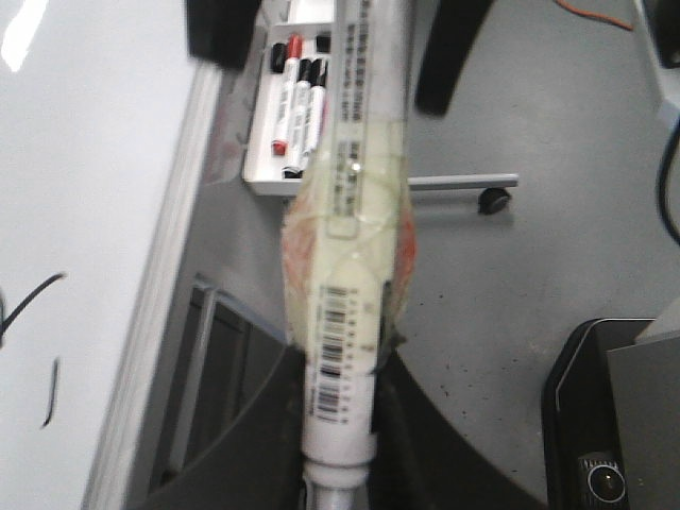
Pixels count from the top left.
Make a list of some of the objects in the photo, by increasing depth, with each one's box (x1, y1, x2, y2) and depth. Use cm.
- whiteboard: [0, 0, 194, 510], 28.8 cm
- white marker tray: [242, 23, 332, 196], 47.9 cm

